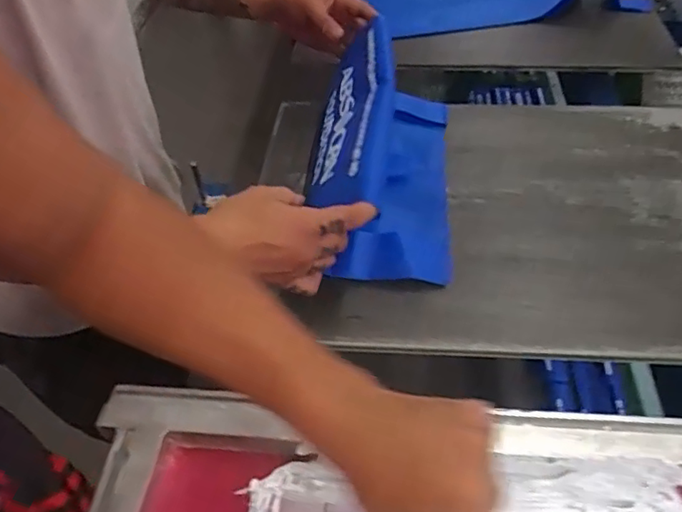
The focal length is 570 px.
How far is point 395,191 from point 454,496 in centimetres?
41.6

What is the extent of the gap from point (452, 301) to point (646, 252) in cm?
22.3

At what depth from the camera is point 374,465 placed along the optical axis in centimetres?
32.1

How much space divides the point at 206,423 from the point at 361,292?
0.651 feet

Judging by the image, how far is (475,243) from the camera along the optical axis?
633mm

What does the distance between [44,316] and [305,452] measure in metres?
0.375

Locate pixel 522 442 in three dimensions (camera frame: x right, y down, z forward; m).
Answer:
(0.145, 0.148, 0.459)

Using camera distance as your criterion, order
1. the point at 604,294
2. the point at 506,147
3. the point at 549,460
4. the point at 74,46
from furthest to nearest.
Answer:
the point at 506,147 → the point at 604,294 → the point at 74,46 → the point at 549,460

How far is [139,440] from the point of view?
1.587 feet

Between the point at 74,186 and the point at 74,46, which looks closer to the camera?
the point at 74,186

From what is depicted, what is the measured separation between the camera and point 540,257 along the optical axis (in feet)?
2.012

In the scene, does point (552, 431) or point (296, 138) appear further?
point (296, 138)

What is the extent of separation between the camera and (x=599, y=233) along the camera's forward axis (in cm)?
63.1

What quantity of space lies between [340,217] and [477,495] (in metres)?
0.255

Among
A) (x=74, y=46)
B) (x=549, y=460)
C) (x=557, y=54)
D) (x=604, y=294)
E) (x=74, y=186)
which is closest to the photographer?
(x=74, y=186)

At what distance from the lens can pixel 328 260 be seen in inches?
21.21

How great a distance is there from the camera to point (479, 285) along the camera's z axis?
59.7cm

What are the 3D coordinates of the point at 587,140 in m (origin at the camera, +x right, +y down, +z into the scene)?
(0.322, -0.151, 0.737)

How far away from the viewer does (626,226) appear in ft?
2.090

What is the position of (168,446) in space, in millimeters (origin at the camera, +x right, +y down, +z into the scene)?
(-147, 163, 502)

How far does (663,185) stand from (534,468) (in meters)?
0.410

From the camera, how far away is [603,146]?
28.80 inches
